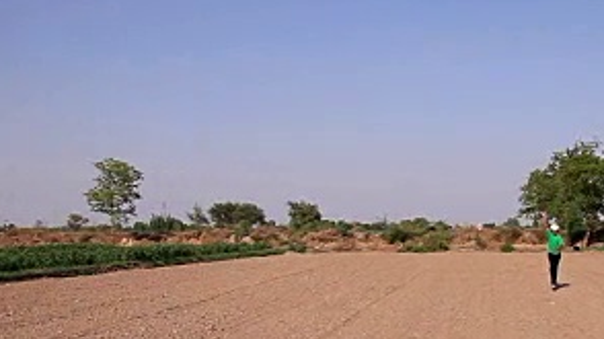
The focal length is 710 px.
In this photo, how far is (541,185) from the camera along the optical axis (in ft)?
215

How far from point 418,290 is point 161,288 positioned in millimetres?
8133

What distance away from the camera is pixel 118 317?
52.2ft

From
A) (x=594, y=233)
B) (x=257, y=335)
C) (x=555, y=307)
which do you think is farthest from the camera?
(x=594, y=233)

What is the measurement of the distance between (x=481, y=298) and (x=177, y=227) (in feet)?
215

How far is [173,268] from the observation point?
3571 cm

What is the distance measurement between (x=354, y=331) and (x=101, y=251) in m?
29.6

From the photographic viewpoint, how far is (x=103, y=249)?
138 ft

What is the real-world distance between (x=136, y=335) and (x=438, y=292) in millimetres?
10110

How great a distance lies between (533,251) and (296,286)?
38.8 metres

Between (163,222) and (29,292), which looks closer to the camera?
(29,292)

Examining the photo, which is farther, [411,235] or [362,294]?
[411,235]

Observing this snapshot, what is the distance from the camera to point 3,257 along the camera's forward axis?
2972cm

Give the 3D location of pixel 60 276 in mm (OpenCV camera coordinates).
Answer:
(-8935, 4106, 28659)

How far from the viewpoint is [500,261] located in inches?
1576

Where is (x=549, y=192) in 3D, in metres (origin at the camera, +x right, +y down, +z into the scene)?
(23.01, 2.11, 63.27)

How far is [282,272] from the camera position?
31.2 m

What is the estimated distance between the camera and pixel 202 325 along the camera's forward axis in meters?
14.4

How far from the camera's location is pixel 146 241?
2784 inches

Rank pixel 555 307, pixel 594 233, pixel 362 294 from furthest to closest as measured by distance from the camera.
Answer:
pixel 594 233 > pixel 362 294 > pixel 555 307

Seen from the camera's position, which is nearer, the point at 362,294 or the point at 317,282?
the point at 362,294

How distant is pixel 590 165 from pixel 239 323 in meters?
51.2

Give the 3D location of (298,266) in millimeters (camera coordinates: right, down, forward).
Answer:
(-59, 4897, 36034)
